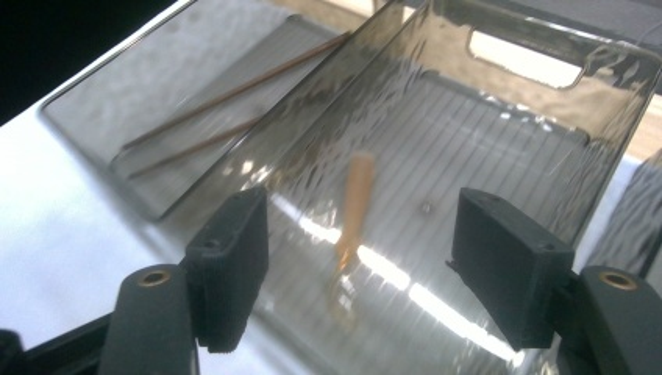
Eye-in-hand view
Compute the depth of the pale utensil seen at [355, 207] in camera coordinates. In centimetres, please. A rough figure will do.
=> 26 cm
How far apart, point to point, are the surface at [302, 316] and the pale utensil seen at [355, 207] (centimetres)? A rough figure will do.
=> 9 cm
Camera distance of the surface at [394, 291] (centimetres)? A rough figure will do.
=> 23 cm
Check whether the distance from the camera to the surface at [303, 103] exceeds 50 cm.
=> no
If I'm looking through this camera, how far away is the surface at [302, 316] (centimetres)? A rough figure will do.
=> 23 cm
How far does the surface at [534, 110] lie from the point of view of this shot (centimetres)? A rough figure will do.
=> 28 cm
